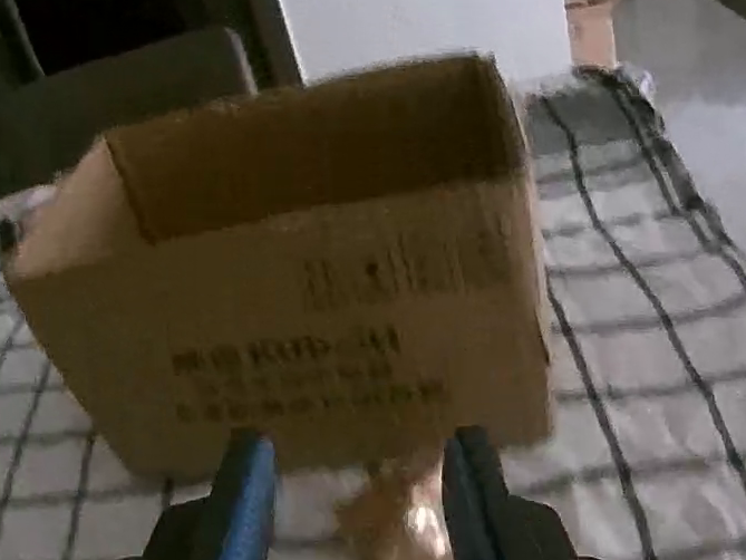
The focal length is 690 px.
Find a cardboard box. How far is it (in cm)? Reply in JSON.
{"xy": [306, 264], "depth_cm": 26.1}
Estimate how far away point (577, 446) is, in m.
0.317
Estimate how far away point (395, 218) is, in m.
0.247
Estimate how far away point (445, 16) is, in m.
1.400
